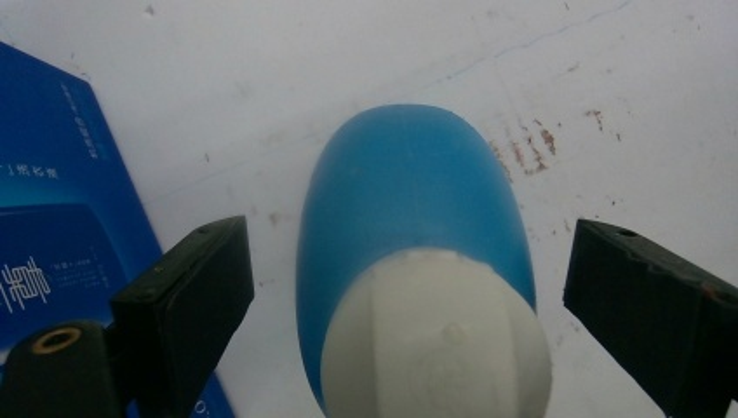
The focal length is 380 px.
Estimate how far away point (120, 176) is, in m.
0.233
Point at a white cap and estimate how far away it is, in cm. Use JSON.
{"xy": [437, 349], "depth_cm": 4.7}
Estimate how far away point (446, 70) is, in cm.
23.8
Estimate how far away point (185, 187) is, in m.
0.243
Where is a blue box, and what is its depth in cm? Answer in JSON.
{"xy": [77, 239], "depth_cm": 17.9}
